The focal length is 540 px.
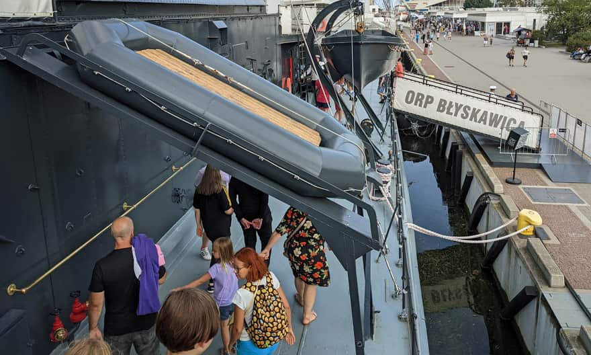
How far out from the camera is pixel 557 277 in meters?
8.48

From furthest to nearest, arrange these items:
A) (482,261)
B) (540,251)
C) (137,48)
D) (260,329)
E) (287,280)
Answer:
(482,261)
(540,251)
(287,280)
(137,48)
(260,329)

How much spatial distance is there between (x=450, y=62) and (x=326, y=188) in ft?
131

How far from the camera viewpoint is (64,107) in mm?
4777

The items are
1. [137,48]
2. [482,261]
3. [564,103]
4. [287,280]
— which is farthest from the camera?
[564,103]

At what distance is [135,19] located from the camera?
18.7 feet

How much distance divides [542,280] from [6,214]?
787cm

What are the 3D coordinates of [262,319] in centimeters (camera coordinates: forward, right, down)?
(407, -25, 106)

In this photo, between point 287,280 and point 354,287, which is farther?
point 287,280

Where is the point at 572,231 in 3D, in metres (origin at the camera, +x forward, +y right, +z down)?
(10.76, 5.49, 1.07)

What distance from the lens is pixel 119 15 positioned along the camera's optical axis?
246 inches

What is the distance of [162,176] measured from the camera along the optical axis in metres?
7.20

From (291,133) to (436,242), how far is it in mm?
11196

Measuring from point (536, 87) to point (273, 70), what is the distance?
17.8 m

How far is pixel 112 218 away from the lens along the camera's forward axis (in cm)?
564

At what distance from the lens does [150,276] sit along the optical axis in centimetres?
402

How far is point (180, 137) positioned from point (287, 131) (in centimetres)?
90

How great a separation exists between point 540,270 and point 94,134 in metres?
7.36

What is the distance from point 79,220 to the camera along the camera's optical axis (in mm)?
5000

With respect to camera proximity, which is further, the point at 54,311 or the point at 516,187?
the point at 516,187

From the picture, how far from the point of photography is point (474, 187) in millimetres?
15070

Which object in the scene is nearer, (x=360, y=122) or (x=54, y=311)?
(x=54, y=311)

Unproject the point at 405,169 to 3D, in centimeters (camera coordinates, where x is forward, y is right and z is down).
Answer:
(2139, 436, -30)
